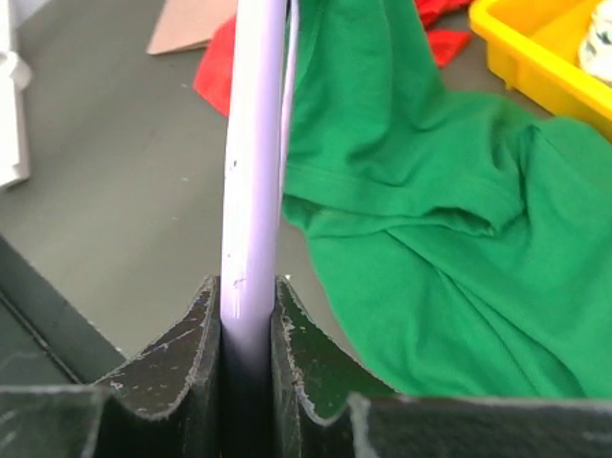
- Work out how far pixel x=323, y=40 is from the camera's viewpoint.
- 32.1 centimeters.
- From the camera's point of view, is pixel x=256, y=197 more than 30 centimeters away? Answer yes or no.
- No.
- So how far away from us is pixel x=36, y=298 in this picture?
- 44.9 centimeters.
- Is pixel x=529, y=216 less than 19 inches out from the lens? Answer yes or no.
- Yes.
